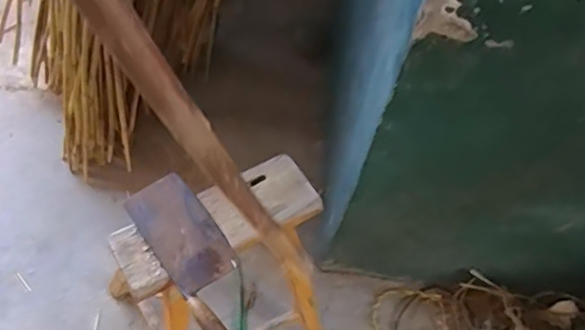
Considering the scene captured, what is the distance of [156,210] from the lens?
0.971 metres

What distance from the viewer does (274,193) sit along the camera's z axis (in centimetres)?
101.9

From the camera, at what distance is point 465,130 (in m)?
0.972

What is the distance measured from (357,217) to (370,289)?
24.7 cm

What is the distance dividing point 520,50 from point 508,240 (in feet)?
1.667

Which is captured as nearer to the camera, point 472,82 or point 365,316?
point 472,82

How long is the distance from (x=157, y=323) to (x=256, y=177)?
1.188 ft

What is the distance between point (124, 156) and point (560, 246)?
0.978 metres

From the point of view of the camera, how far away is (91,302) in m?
1.336

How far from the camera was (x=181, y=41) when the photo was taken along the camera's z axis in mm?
1595

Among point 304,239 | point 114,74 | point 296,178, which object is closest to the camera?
point 296,178

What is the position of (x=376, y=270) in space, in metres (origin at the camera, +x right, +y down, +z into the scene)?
(0.186, 0.241, 1.410)

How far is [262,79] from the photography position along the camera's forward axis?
5.938 ft

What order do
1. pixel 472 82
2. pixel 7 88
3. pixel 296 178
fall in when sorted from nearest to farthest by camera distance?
pixel 472 82 < pixel 296 178 < pixel 7 88

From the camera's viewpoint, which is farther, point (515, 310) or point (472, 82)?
point (515, 310)

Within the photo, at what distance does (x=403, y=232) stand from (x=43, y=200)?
884 mm

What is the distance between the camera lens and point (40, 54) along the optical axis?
155.9 cm

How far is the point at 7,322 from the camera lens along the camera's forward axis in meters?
1.285

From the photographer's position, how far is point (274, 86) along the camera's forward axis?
1.808 metres

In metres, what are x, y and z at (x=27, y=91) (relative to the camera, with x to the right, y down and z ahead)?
(-0.763, -0.215, 1.668)

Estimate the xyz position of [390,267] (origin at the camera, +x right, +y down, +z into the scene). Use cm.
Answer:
(21.3, 22.9, 139.0)

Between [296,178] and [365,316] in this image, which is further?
[365,316]

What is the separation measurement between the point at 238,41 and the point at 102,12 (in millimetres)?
1621
